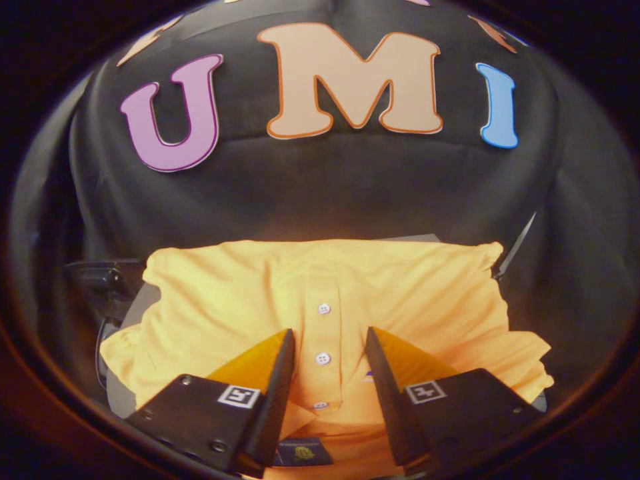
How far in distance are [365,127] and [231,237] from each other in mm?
434

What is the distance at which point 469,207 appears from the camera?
0.49 metres

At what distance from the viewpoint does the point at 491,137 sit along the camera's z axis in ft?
1.10

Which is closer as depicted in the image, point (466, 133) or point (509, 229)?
point (466, 133)

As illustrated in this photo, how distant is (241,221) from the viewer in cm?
51.1

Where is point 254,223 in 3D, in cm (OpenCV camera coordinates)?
(-16.0, -4.8, 51.5)

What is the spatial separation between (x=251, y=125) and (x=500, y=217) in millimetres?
728

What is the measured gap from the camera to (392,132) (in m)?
0.37

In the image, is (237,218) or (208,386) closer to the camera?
(208,386)

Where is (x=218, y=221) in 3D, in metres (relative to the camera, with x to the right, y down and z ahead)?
(-0.254, -0.056, 0.503)

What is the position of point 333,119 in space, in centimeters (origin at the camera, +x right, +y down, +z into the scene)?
(2.0, -26.4, 35.5)

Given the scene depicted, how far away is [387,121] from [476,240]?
503 mm

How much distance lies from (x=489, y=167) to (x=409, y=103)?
285 millimetres

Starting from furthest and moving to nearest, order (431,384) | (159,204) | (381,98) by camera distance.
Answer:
(159,204)
(381,98)
(431,384)

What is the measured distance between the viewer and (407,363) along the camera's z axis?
83mm

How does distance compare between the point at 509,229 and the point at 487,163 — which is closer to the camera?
the point at 487,163

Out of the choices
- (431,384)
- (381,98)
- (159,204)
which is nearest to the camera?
(431,384)

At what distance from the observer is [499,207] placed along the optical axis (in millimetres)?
480

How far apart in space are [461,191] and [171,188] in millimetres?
714

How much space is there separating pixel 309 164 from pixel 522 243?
824 millimetres

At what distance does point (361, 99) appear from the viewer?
32.5cm

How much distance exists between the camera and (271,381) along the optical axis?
75 mm

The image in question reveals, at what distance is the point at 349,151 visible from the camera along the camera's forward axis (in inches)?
15.88
